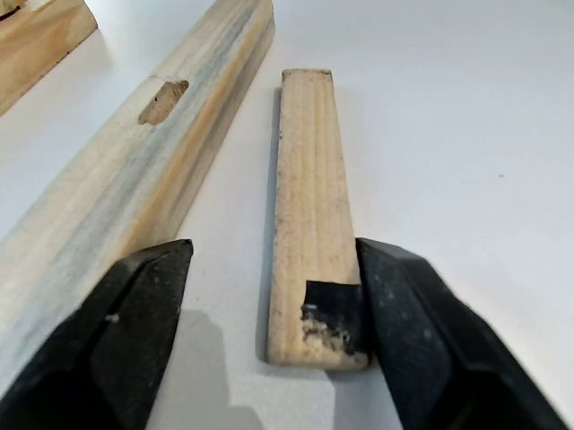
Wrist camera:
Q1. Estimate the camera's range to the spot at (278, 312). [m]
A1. Its depth is about 0.080 m.

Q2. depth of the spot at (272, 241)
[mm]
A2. The depth is 110 mm.

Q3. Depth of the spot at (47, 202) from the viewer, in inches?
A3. That's 3.7 in.

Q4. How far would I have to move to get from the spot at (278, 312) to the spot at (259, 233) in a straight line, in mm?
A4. ~40 mm

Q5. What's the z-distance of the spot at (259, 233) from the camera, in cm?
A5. It's about 11.2 cm away.

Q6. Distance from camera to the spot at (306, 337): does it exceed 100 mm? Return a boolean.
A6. False

